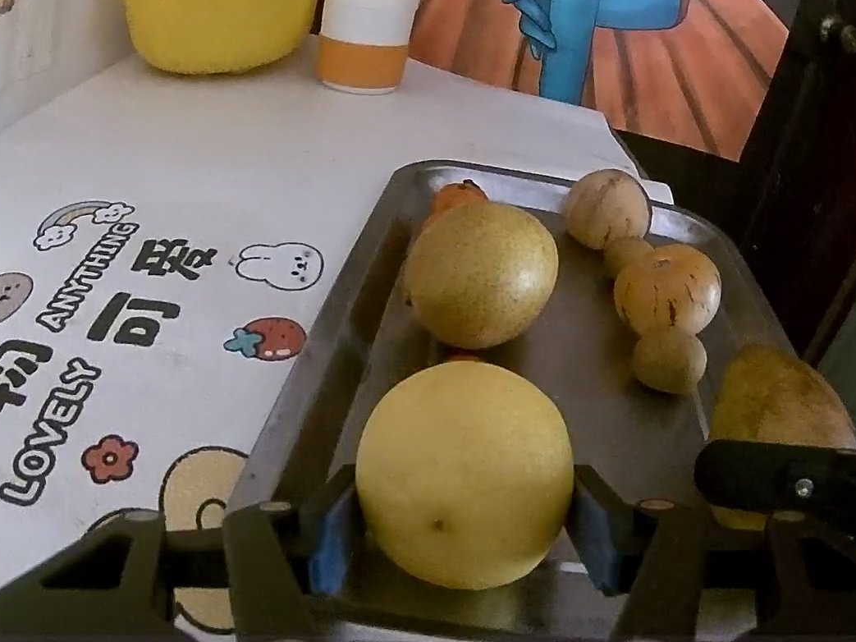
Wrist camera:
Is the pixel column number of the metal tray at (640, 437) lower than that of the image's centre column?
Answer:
no
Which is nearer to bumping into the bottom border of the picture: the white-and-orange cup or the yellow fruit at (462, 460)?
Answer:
the yellow fruit
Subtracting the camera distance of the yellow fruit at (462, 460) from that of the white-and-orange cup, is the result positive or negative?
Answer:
positive
